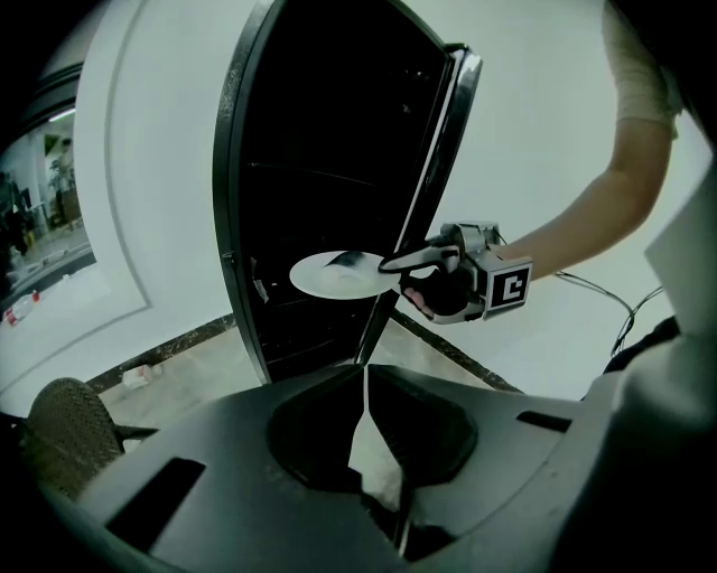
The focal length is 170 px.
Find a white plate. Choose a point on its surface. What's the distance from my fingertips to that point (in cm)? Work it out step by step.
Where the fingertips would meet: at (374, 362), depth: about 11.0 cm
White plate: at (334, 281), depth: about 21.6 cm
Ahead = object depth - fingertip depth = 21.6 - 11.0 = 10.6 cm
Right of the fingertips: about -4.5 cm
Down from the fingertips: about -5.8 cm
Straight-line distance = sqrt(ahead^2 + right^2 + down^2) = sqrt(10.6^2 + (-4.5)^2 + (-5.8)^2) = 12.9 cm
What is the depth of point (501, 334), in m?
0.635
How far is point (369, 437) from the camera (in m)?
0.453
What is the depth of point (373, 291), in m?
0.199
